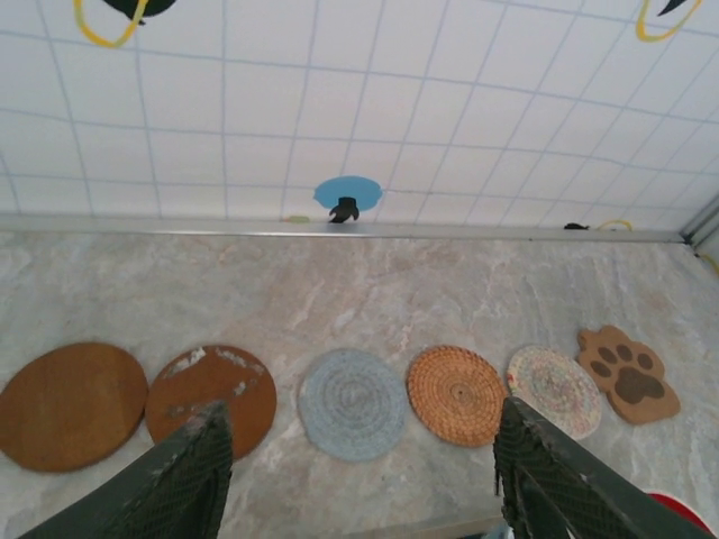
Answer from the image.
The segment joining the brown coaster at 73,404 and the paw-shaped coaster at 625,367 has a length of 0.564 meters.
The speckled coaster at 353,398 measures 0.103 meters across.
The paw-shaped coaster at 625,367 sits 0.508 meters from the camera.
